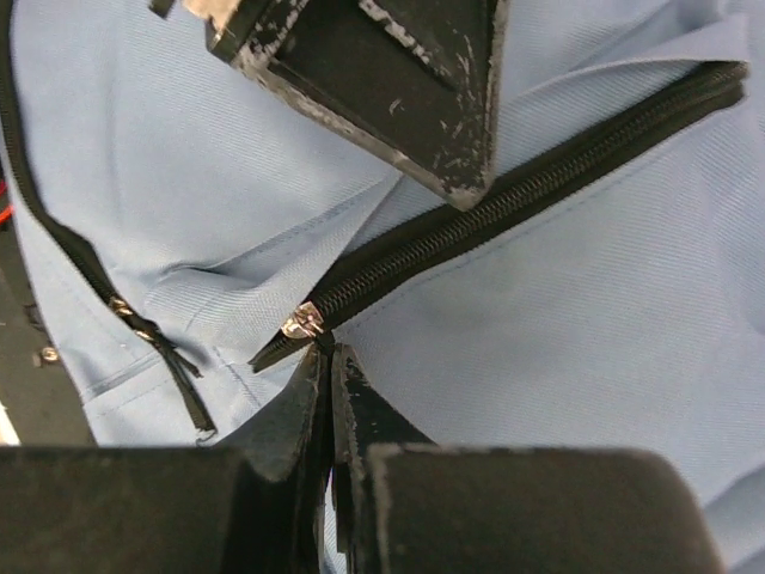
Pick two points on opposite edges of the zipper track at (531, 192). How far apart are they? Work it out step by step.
Physical size: about 1.6 cm
Edge pixels: (518, 168), (542, 210)
Size in the image = sqrt((542 - 518)^2 + (210 - 168)^2) = 48 px
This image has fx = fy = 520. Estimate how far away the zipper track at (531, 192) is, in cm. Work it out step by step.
Depth = focal length * physical size / size in the image = 520 * 1.6 / 48 = 17.3 cm
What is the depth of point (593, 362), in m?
0.181
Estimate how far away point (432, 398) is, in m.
0.191
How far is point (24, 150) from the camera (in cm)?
23.8
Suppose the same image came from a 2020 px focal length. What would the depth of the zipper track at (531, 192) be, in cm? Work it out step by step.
Depth = focal length * physical size / size in the image = 2020 * 1.6 / 48 = 67.3 cm
